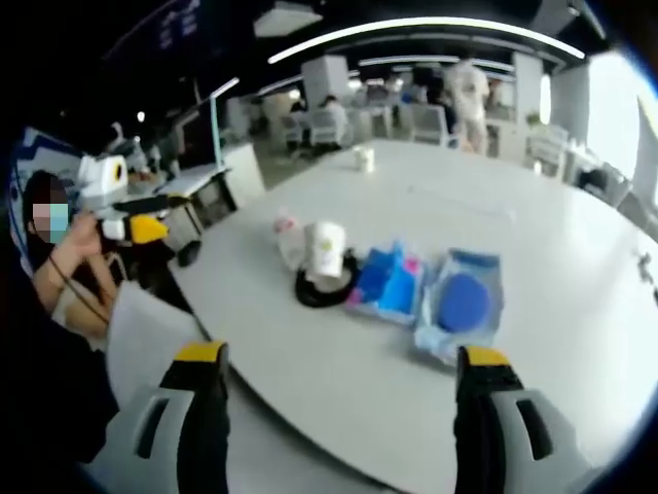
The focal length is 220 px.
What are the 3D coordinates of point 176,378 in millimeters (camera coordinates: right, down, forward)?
(-68, 53, 61)

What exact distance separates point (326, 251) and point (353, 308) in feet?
0.302

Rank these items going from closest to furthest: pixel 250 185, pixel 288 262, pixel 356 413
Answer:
1. pixel 356 413
2. pixel 288 262
3. pixel 250 185

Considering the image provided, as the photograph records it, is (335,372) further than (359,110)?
No

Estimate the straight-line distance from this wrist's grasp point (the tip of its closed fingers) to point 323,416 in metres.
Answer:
0.161

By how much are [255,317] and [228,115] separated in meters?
5.227

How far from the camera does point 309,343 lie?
0.935ft

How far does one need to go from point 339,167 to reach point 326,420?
80.4cm

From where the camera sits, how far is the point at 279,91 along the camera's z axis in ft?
13.087

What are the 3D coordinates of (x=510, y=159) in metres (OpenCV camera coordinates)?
(2.329, -1.250, 2.079)

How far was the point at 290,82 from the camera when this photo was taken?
3926 millimetres

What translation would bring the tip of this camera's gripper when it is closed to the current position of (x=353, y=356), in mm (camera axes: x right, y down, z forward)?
(8, 81, 133)

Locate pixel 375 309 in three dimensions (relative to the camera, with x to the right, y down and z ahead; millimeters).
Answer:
(49, 76, 277)

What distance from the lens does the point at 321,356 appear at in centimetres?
26.7

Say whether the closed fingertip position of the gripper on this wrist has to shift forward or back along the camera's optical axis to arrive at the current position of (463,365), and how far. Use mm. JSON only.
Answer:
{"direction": "back", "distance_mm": 56}

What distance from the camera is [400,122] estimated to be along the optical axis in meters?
3.856

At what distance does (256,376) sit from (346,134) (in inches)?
127.37

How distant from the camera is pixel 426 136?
6.698 ft

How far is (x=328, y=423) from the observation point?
0.642 ft

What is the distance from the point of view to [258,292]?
0.369 meters

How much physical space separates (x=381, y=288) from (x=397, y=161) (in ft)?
2.146

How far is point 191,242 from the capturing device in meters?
0.512

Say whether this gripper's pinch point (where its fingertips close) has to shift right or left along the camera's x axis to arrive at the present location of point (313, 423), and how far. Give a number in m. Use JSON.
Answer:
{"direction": "left", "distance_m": 0.041}

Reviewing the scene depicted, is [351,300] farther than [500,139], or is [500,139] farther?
[500,139]

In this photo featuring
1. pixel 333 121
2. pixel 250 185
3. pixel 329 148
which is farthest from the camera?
pixel 329 148

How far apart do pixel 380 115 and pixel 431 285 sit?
12.530 ft

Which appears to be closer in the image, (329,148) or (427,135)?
(427,135)
